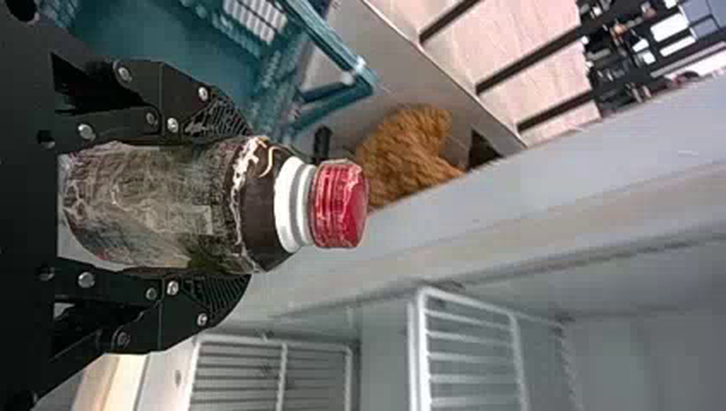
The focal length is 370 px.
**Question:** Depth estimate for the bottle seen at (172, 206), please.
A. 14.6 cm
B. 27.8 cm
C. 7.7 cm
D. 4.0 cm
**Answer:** A. 14.6 cm

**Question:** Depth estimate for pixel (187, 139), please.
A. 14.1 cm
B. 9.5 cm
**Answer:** A. 14.1 cm

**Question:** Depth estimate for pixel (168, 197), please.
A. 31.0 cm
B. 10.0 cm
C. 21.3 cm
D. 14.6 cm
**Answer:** D. 14.6 cm

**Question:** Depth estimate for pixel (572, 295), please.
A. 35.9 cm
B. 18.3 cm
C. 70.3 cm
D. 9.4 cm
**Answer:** A. 35.9 cm

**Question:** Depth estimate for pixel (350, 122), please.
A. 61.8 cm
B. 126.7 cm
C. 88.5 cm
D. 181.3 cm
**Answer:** B. 126.7 cm

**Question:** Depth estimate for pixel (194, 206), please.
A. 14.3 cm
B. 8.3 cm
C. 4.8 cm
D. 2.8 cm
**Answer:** A. 14.3 cm

